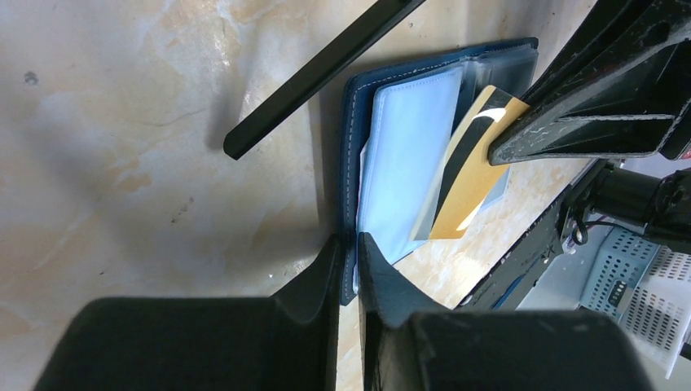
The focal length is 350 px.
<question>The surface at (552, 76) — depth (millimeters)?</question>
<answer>164 mm</answer>
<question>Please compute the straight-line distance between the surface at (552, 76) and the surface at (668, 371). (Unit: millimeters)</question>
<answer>881 mm</answer>
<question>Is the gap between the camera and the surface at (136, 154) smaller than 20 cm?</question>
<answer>yes</answer>
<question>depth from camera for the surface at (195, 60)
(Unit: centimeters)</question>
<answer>8.9 cm</answer>
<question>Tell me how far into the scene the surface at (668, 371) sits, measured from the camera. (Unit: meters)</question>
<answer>0.711 m</answer>
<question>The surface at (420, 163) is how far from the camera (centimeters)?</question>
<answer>15.5 cm</answer>
